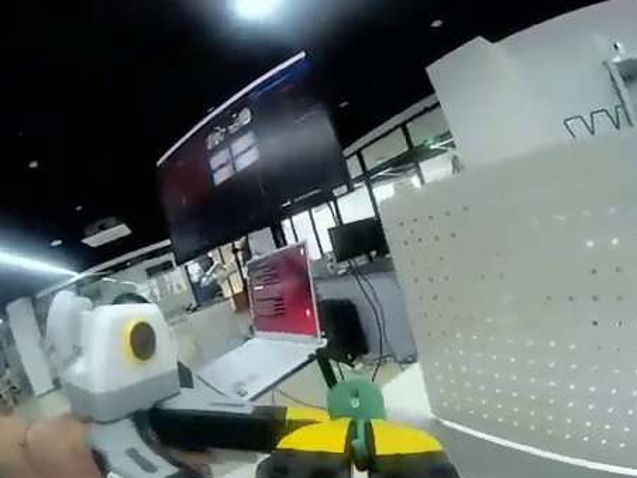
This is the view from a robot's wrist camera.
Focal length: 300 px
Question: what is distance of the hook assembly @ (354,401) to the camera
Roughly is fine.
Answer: It's roughly 12 cm from the lens.

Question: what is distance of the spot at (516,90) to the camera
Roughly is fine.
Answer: It's roughly 201 cm from the lens.

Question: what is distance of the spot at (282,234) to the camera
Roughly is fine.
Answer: It's roughly 84 cm from the lens.

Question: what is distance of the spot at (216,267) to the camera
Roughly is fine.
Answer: It's roughly 486 cm from the lens.

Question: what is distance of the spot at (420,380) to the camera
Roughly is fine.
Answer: It's roughly 56 cm from the lens.

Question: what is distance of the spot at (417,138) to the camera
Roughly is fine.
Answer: It's roughly 390 cm from the lens.

